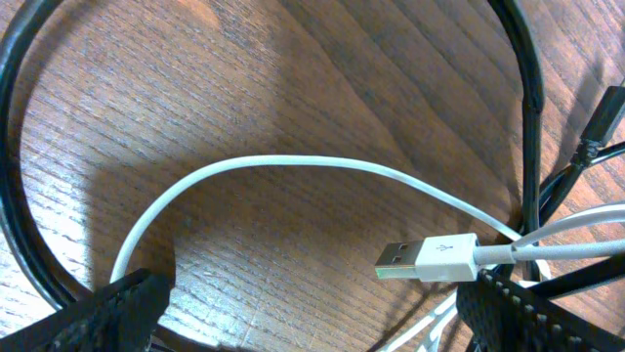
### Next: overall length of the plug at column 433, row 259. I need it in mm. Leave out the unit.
30

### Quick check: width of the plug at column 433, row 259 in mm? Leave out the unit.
14

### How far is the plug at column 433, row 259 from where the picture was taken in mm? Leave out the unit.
96

